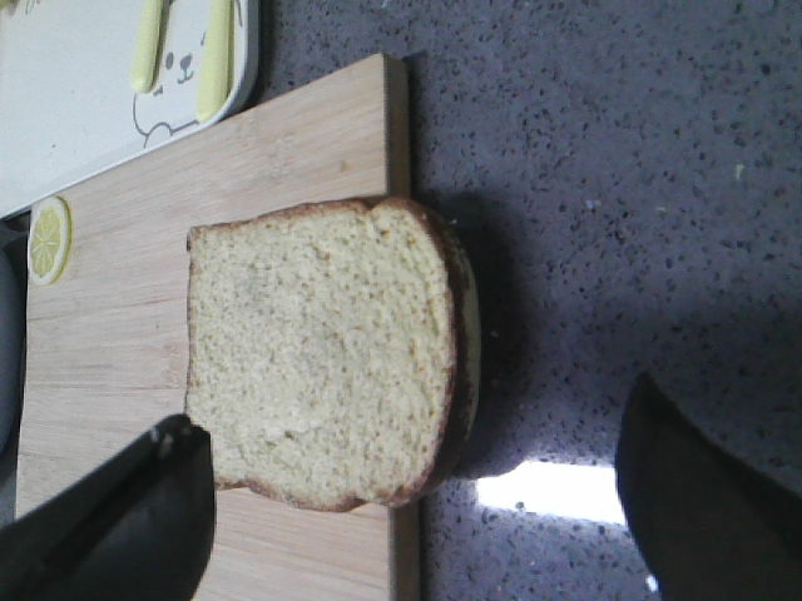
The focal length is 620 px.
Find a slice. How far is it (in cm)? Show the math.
Position in the image: (335, 316)
Endpoints: (332, 202), (332, 510)
Size in the image = 510 - 202 = 308 px
Physical size: about 11.0 cm
Depth = focal length * physical size / size in the image = 620 * 11.0 / 308 = 22.1 cm
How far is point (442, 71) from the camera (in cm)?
24.8
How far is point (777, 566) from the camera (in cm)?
6.9
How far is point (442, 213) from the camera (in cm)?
24.1
